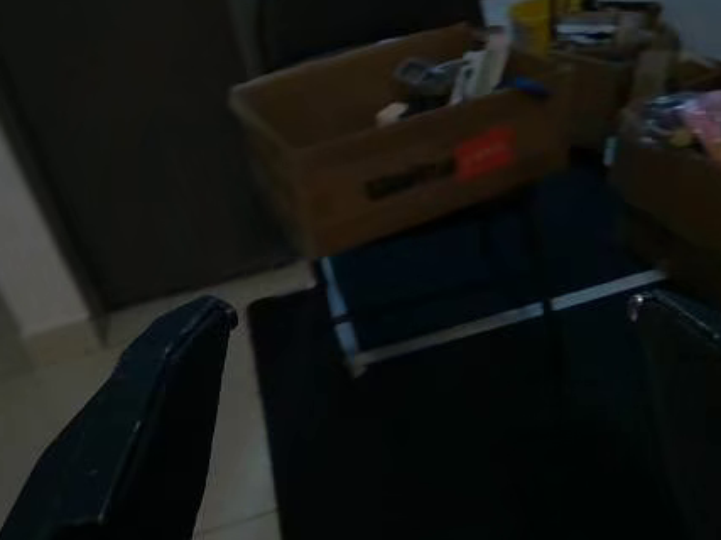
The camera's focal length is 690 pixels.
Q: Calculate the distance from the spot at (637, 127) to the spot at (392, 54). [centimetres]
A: Approximately 46.3 cm
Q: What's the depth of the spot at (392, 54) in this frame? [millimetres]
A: Approximately 1153 mm
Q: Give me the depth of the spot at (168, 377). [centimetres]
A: Approximately 8.2 cm
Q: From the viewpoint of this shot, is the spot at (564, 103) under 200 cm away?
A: Yes
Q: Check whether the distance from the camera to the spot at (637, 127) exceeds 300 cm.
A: No
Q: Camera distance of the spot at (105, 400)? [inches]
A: Approximately 3.1 in
